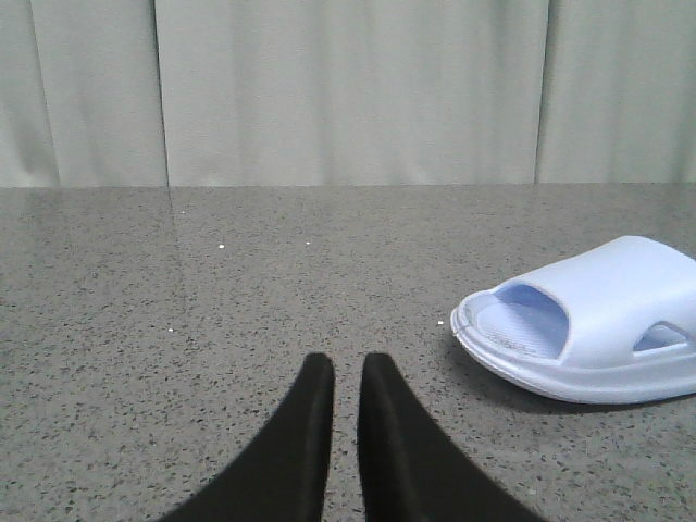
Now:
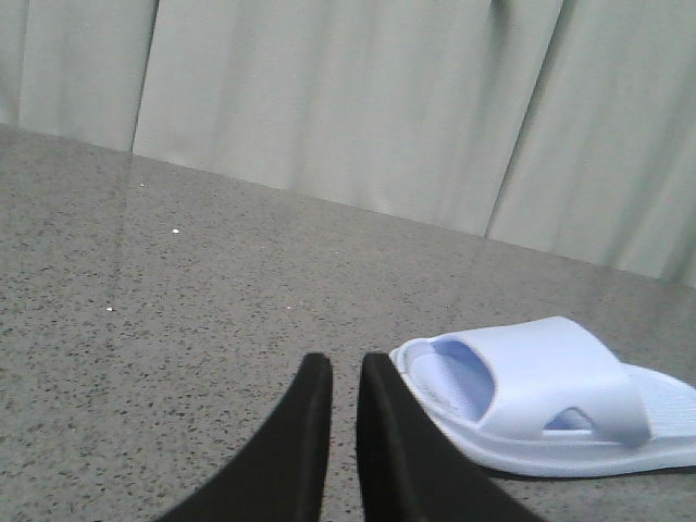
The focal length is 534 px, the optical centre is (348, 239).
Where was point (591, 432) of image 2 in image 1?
[687, 344]
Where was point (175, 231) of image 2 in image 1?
[221, 246]
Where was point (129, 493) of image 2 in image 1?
hidden
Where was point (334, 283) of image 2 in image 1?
[385, 260]
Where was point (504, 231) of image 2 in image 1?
[553, 172]
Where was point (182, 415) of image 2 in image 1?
[256, 412]
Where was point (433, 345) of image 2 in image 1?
[496, 295]
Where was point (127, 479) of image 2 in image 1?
hidden
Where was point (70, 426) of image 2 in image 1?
[151, 443]
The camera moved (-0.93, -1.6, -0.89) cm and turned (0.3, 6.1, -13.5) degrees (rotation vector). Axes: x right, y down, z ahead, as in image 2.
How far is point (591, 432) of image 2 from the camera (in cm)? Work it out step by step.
Same point in image 1: (687, 344)
Lens distortion: small
Corrected for the turn = (687, 344) rotated by (-0.3, -6.1, 13.5) degrees = (581, 407)
Shift in y = 407 - 432 = -25 px
Pixels from centre = 407 - 239 = 168 px
Depth = (focal length * move down - pixels from centre * move ahead) / shift = (534 * (-1.6) - 168 * (-0.89)) / (-25) = (-854.4 - (-149.52)) / (-25) = -704.88 / (-25) = 28.2 cm
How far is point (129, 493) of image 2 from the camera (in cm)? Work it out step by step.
Same point in image 1: hidden, so can't triangulate
Depth by eye: about 21.2 cm
